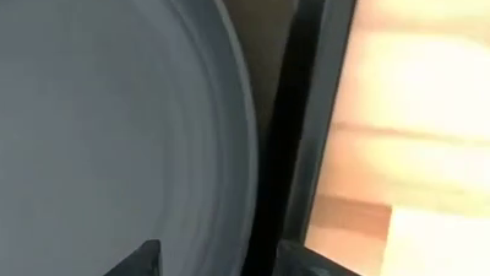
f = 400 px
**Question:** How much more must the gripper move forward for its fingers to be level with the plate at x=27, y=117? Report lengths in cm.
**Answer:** About 9.2 cm.

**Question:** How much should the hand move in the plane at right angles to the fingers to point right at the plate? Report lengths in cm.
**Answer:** Left 8.7 cm and up 2.0 cm.

